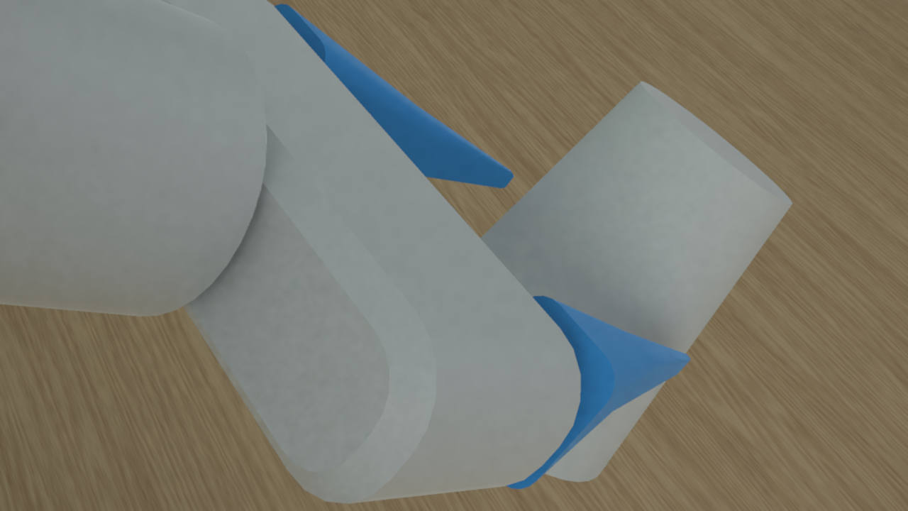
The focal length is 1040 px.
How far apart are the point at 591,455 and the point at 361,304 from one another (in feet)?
0.572

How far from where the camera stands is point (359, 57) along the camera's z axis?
222.2 centimetres

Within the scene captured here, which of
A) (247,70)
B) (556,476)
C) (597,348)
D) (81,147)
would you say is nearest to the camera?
(81,147)

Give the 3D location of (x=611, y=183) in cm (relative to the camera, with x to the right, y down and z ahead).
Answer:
(4.5, -2.0, 29.5)

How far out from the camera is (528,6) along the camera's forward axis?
98.74 inches

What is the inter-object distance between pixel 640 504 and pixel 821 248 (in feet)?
2.541

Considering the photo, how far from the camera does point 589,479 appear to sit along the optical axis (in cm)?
32.5

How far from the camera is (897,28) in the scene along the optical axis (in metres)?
2.777

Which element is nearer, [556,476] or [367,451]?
[367,451]

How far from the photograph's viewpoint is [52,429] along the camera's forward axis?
1.429m

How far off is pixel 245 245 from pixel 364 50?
2.119m

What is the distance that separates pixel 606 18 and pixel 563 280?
7.674ft

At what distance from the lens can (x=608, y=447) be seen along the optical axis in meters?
0.320

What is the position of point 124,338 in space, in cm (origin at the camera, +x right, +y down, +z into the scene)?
(-49.5, 12.4, 156.4)

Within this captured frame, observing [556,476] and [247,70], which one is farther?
[556,476]

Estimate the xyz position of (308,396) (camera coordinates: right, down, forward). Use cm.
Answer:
(-2.3, 2.2, 16.3)

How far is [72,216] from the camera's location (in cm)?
14.7

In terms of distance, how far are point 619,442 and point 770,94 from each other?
2236 mm

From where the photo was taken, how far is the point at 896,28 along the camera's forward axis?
9.107ft

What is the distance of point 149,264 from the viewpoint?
162 mm

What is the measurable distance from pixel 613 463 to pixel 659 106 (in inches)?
52.14

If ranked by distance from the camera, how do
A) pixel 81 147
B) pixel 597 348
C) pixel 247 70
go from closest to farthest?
pixel 81 147 → pixel 247 70 → pixel 597 348
